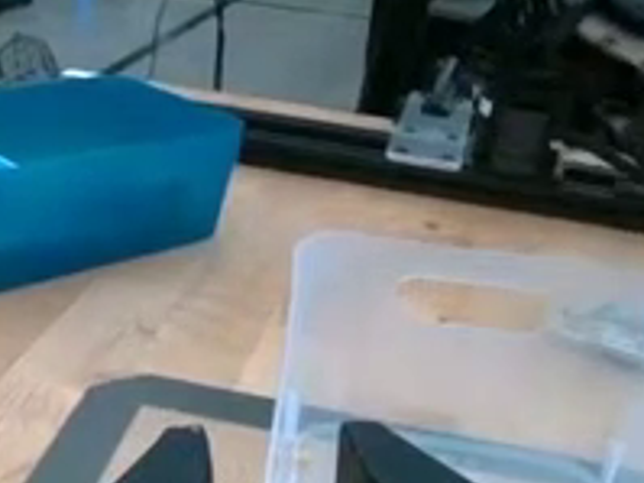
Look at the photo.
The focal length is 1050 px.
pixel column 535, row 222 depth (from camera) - 71 cm
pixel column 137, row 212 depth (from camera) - 56 cm
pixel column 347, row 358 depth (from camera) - 43 cm
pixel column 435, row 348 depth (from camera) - 44 cm
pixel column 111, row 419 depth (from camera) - 42 cm
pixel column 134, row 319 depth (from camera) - 51 cm
